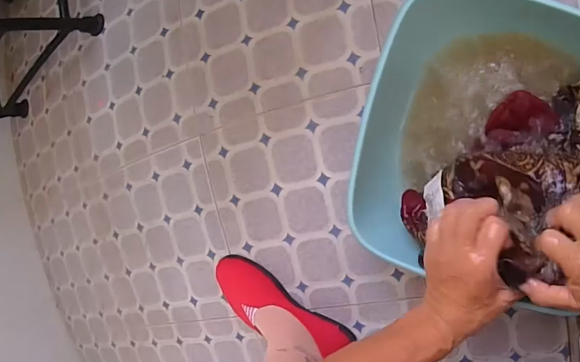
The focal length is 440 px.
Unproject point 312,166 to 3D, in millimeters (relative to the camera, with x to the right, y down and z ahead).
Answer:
(31, -19, 616)

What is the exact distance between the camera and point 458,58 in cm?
46.9

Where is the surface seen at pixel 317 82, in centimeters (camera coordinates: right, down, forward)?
(3.1, -13.3, 59.0)

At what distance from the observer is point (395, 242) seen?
48.9cm

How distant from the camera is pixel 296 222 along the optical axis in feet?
2.11

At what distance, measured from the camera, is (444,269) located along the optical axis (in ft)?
1.24

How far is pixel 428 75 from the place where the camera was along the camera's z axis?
48.8cm

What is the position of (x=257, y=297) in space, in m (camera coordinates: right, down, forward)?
(-0.052, 0.170, 0.644)

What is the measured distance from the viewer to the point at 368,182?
48.4cm

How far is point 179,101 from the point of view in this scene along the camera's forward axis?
69.5 cm

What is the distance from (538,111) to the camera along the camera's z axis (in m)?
0.44

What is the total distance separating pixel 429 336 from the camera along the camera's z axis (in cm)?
36.4
